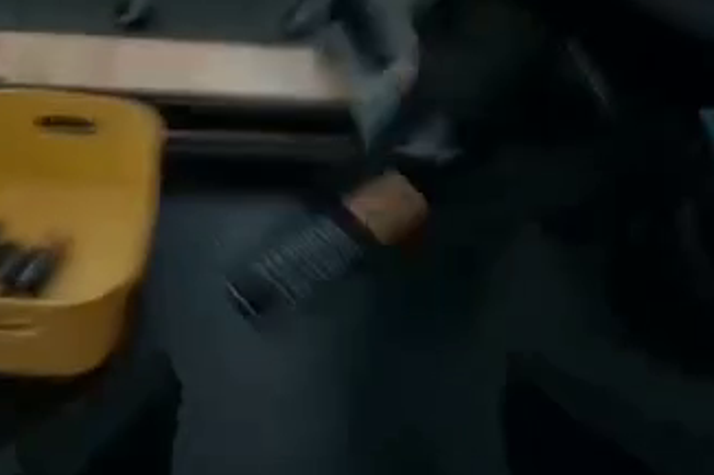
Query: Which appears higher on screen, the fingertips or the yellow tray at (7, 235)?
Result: The yellow tray at (7, 235).
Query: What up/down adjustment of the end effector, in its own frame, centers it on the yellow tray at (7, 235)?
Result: Down 53 millimeters.
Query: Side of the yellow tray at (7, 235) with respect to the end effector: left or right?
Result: Left.
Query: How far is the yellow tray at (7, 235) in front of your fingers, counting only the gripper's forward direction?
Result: 237 millimeters.
